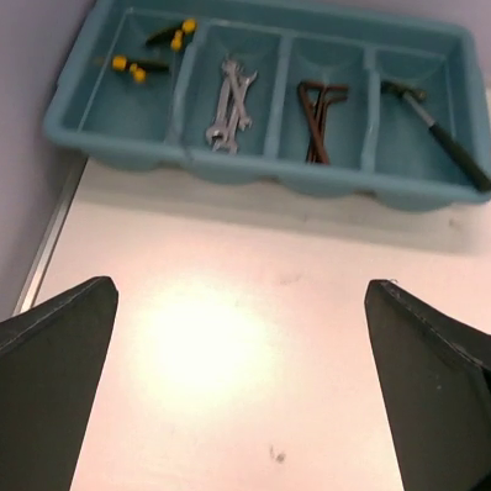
Question: Give the true size of the teal tray along its longest axis. (Unit: cm)
Answer: 50.4

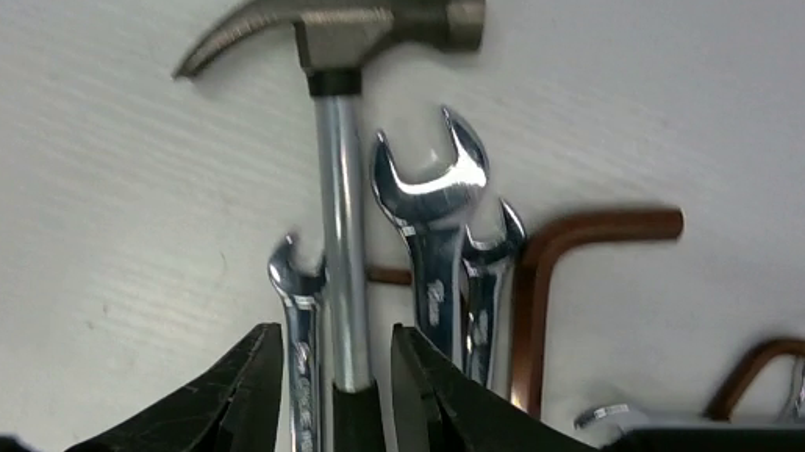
Question: Give the true size of the shaft seen at (341, 172) along its longest axis. (Unit: cm)
Answer: 8.8

